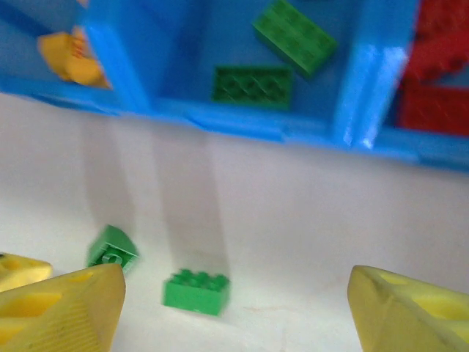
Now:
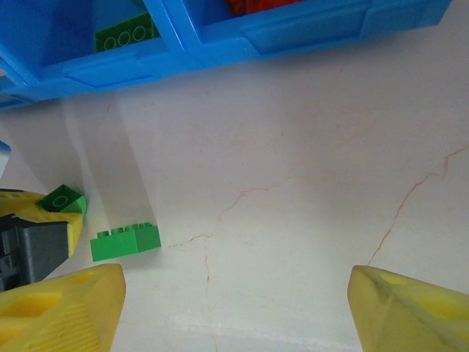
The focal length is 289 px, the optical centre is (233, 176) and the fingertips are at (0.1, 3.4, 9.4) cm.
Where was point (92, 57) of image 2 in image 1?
[226, 108]
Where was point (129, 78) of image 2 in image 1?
[252, 134]
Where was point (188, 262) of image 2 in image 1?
[262, 329]
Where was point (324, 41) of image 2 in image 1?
out of view
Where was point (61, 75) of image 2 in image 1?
[179, 114]
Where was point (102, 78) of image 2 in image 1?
[224, 128]
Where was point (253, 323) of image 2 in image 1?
out of view
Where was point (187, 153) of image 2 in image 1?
[288, 221]
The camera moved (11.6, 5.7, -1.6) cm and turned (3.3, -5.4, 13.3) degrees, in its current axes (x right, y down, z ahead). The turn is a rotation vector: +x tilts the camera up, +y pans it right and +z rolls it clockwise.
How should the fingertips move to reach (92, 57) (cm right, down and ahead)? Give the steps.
In image 1: (226, 108)
Lens distortion: small
With the camera's turn undone = (226, 108) rotated by (-3.3, 5.4, -13.3) degrees = (240, 125)
Shift in x = 240 − 92 = 148 px
Pixels from centre = 240 − 233 = 7 px
Depth = (focal length × move right − pixels from centre × move ahead) / shift = (289 × 11.6 − 7 × (-1.6)) / 148 = (3352.4 − (-11.2)) / 148 = 3363.6 / 148 = 22.7 cm
Right of the camera = (x − centre x) × depth / focal length = (92 − 233) × 22.7 / 289 = -11.1 cm
Down from the camera = (y − centre y) × depth / focal length = (57 − 176) × 22.7 / 289 = -9.3 cm
From the fingertips = (right, down, depth) − fingertips = (-11.1, -9.3, 22.7) − (0.1, 3.4, 9.4) = (-11.2, -12.7, 13.3) cm
Between the fingers? no
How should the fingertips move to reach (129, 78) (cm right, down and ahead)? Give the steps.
In image 1: (252, 134)
Lens distortion: small
With the camera's turn undone = (252, 134) rotated by (-3.3, 5.4, -13.3) degrees = (271, 144)
Shift in x = 271 − 129 = 142 px
Pixels from centre = 271 − 233 = 38 px
Depth = (focal length × move right − pixels from centre × move ahead) / shift = (289 × 11.6 − 38 × (-1.6)) / 142 = (3352.4 − (-60.8)) / 142 = 3413.2 / 142 = 24.0 cm
Right of the camera = (x − centre x) × depth / focal length = (129 − 233) × 24.0 / 289 = -8.6 cm
Down from the camera = (y − centre y) × depth / focal length = (78 − 176) × 24.0 / 289 = -8.1 cm
From the fingertips = (right, down, depth) − fingertips = (-8.6, -8.1, 24.0) − (0.1, 3.4, 9.4) = (-8.7, -11.5, 14.6) cm
Between the fingers? no
